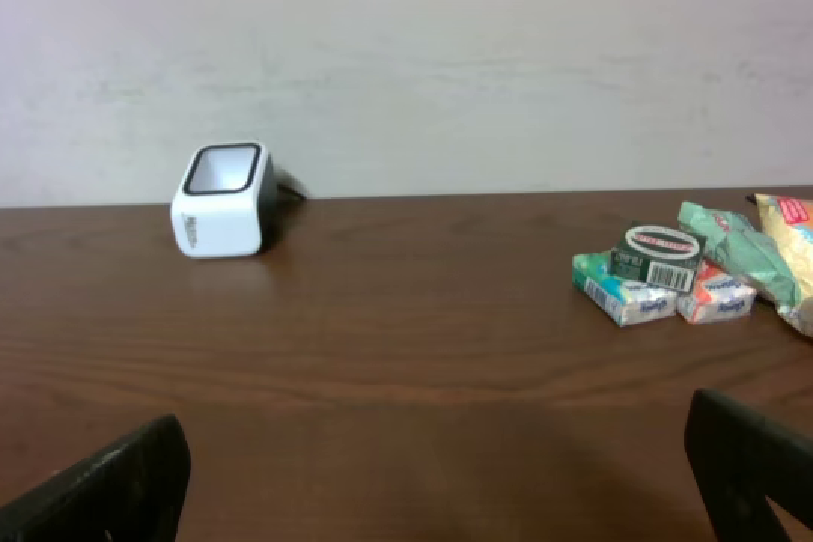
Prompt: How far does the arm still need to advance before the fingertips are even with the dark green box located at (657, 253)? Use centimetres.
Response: The dark green box located at (657, 253): 27.4 centimetres.

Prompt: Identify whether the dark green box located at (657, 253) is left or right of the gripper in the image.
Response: Confirmed: right.

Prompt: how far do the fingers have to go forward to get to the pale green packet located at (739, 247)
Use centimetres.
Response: Approximately 29.7 centimetres.

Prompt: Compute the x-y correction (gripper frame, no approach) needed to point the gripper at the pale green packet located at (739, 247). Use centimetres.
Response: The in-plane displacement from the gripper axis to the pale green packet located at (739, 247) amounts to 25.6 centimetres to the right and 7.7 centimetres down.

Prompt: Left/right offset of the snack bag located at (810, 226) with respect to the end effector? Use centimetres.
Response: 31.8 centimetres to the right to line up with the snack bag located at (810, 226).

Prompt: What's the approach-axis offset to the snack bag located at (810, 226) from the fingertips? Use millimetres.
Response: Close to 308 millimetres.

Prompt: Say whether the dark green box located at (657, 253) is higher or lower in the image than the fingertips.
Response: The dark green box located at (657, 253) is higher in the image.

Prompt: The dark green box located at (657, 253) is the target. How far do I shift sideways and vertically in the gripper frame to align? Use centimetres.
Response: The in-plane displacement from the gripper axis to the dark green box located at (657, 253) amounts to 17.8 centimetres to the right and 7.3 centimetres down.

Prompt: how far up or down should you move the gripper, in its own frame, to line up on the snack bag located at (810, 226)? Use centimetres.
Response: For the arm to point straight at the snack bag located at (810, 226), its up/down shift in the gripper frame is 6.2 centimetres down.

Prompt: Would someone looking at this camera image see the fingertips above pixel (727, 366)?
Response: No.

